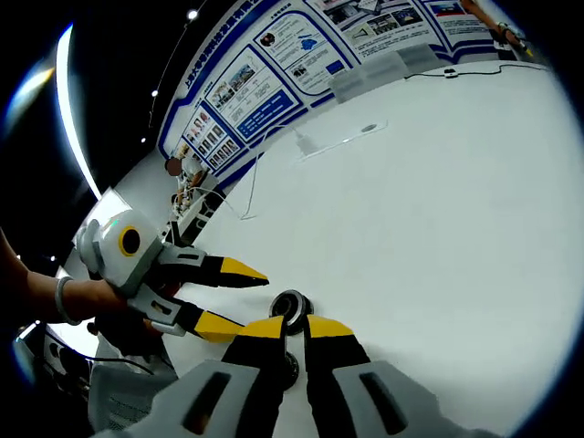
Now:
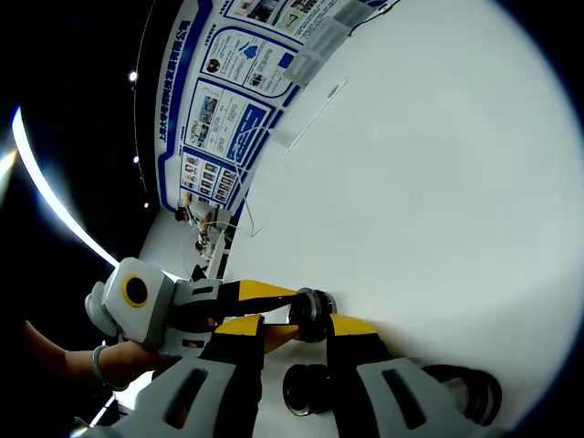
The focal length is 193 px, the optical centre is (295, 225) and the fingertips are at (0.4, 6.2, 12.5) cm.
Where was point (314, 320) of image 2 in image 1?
[297, 318]
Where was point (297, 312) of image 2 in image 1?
[282, 306]
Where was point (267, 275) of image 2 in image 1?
[244, 255]
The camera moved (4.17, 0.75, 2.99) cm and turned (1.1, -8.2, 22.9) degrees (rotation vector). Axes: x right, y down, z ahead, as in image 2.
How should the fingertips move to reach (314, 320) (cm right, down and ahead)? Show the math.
Same point in image 1: (297, 318)
Lens distortion: small
Corrected for the turn = (297, 318) rotated by (-1.1, 8.2, -22.9) degrees = (363, 311)
Shift in x = 363 − 314 = 49 px
Pixels from centre = 363 − 295 = 68 px
Depth = (focal length × move right − pixels from centre × move ahead) ÷ shift = (193 × 4.17 − 68 × 2.99) ÷ 49 = (804.81 − 203.32) ÷ 49 = 601.49 ÷ 49 = 12.3 cm
Right of the camera ≈ 1.3 cm
Down from the camera ≈ 6.6 cm
Offset = (right, down, depth) − fingertips = (1.3, 6.6, 12.3) − (0.4, 6.2, 12.5) = (0.9, 0.4, -0.2) cm
If I closed now, would that point be between the fingertips? yes
